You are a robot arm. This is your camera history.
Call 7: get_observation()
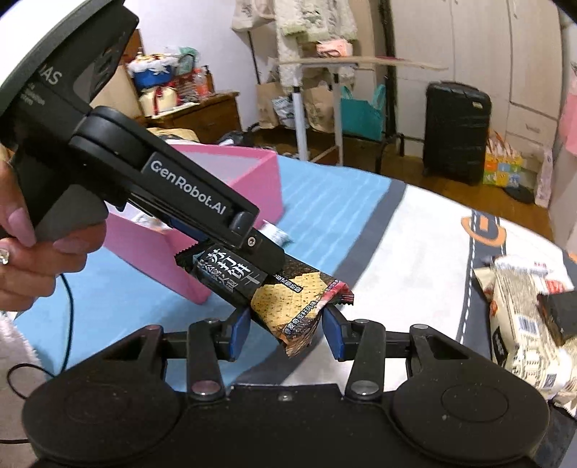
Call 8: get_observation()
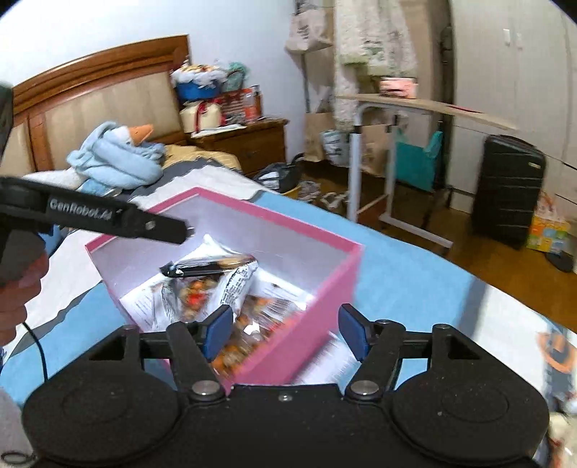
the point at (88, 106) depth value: 76.5 centimetres
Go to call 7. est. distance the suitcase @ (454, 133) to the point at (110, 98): 165.1 centimetres
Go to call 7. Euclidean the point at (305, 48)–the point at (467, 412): 157.1 centimetres
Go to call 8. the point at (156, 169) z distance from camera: 77.4 centimetres
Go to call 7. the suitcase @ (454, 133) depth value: 107.0 centimetres
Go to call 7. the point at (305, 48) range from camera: 115.4 centimetres
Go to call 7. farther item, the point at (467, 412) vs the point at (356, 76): the point at (356, 76)
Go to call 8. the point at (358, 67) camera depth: 101.9 centimetres
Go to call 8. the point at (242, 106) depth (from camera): 111.9 centimetres
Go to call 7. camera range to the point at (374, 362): 6.8 centimetres
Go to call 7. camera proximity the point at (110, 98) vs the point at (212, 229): the point at (212, 229)
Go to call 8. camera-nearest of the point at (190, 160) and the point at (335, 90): the point at (190, 160)
